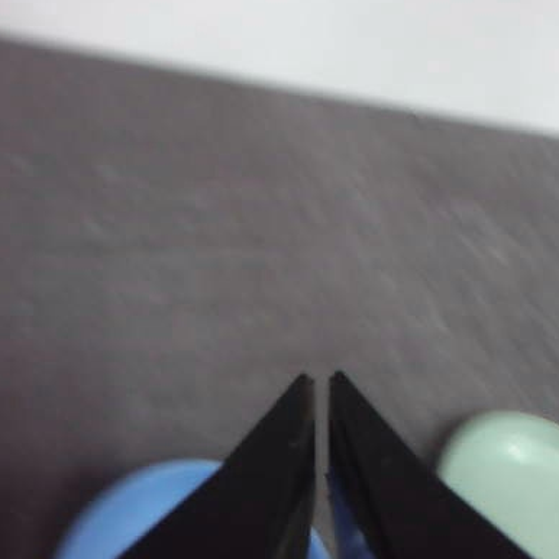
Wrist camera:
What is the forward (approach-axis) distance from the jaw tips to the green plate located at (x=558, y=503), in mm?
The fingertips would come level with the green plate located at (x=558, y=503) after a forward move of 287 mm.
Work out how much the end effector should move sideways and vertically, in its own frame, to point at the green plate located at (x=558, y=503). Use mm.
Aligning the claw with the green plate located at (x=558, y=503) in the gripper's frame takes 175 mm right and 289 mm down.
